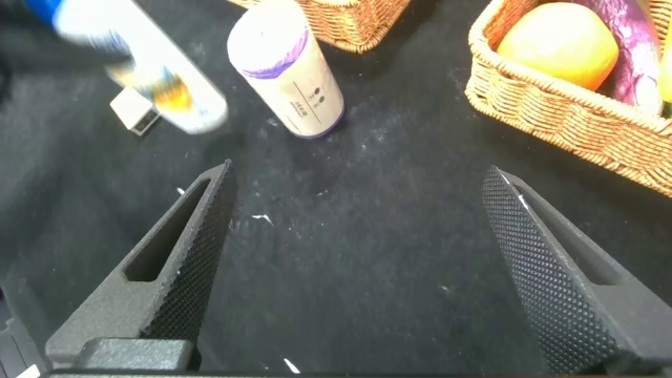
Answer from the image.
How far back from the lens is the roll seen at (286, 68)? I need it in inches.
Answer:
9.7 inches
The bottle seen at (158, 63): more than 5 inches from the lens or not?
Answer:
yes
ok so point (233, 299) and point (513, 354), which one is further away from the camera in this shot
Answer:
point (233, 299)
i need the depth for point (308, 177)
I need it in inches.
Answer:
12.9 inches
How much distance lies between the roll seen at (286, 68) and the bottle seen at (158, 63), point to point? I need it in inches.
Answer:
3.8 inches
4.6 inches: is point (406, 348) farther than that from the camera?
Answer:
yes
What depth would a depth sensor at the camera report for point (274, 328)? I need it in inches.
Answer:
11.3 inches
